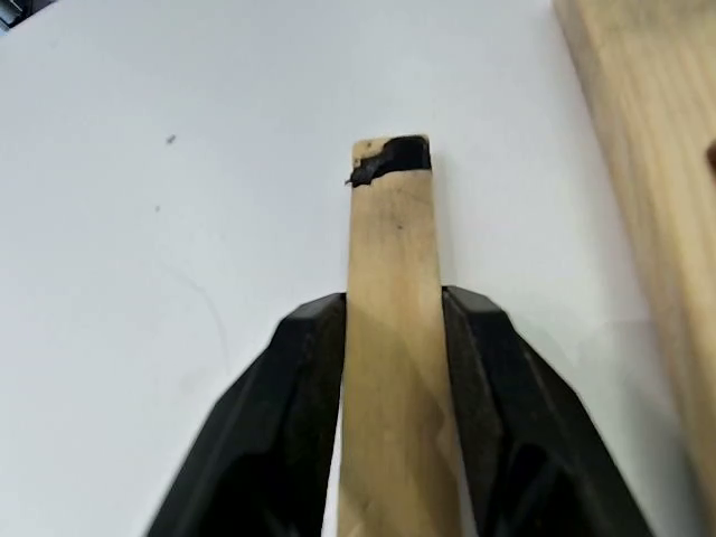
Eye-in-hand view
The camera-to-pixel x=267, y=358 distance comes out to 66 millimeters.
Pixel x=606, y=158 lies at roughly 116 millimeters from the camera.
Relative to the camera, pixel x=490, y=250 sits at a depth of 115 millimeters.
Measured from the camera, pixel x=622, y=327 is 101 millimeters away.
